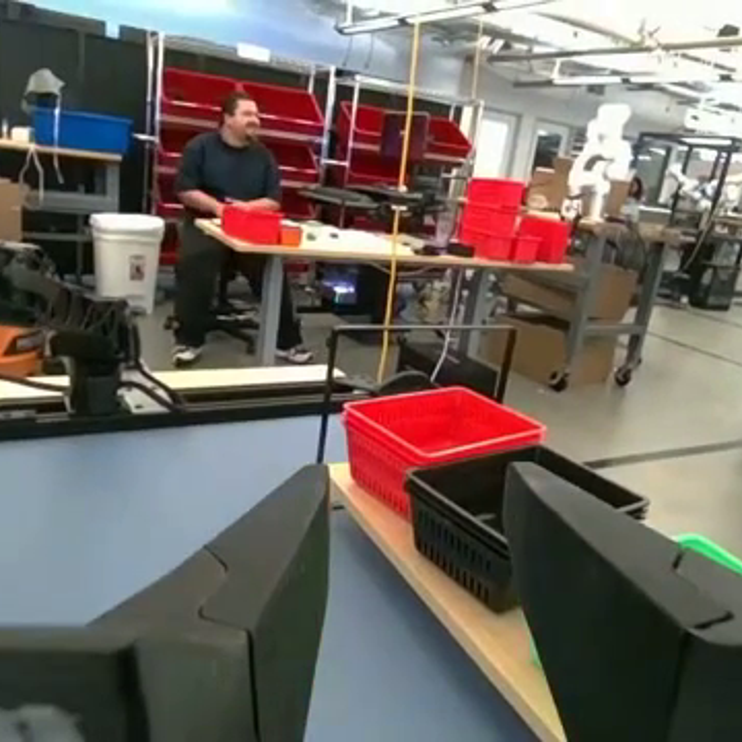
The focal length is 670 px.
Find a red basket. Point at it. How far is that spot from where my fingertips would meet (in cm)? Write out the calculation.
Where the fingertips would meet: at (416, 488), depth ≈ 10.9 cm
Red basket: at (437, 425), depth ≈ 62.3 cm
Forward = object depth − fingertip depth = 62.3 − 10.9 = 51.4 cm
Right of the fingertips ≈ 7.0 cm
Down from the fingertips ≈ 2.9 cm
Total distance = √(forward² + right² + down²) = √(51.4² + 7.0² + 2.9²) = 52.0 cm
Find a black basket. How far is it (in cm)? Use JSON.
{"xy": [460, 549], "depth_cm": 44.0}
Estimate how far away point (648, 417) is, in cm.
341.5
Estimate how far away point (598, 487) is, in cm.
50.4
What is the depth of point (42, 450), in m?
0.656
